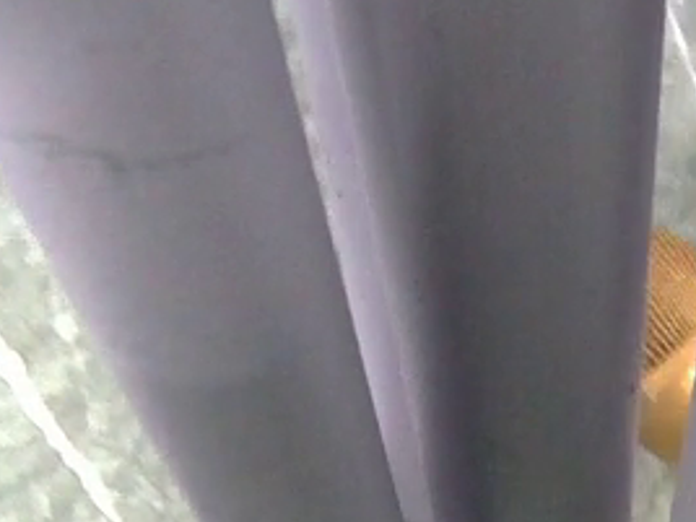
### Figure out whether the surface at <531, 396> or the surface at <29, 175> is nearer the camera. Answer in a sentence.
I'd say the surface at <29, 175>.

### I need to know which is nearer the camera, the surface at <310, 297> or the surface at <87, 437>. Answer in a sentence.
I'd say the surface at <310, 297>.

### Please tell me the depth of the surface at <681, 310> as seen from the camera. Give it in cm. Tell me briefly.
Close to 25.2 cm.

